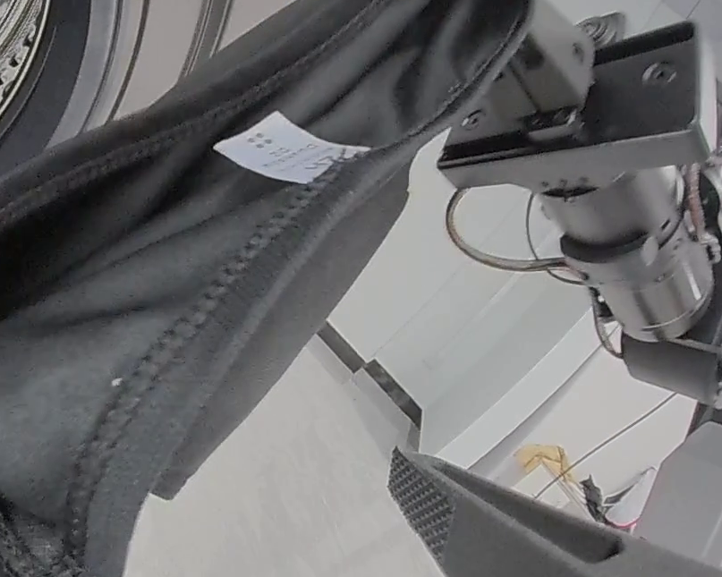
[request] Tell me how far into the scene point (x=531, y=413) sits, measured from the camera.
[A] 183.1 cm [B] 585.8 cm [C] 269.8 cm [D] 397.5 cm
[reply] [A] 183.1 cm
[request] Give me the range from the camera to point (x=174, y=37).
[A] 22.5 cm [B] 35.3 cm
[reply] [A] 22.5 cm
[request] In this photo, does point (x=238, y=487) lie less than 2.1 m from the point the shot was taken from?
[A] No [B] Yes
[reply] [B] Yes
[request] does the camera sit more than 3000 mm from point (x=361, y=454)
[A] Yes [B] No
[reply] [B] No
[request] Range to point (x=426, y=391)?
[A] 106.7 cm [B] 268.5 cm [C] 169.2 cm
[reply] [B] 268.5 cm
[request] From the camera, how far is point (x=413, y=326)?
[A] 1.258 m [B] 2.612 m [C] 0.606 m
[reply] [B] 2.612 m
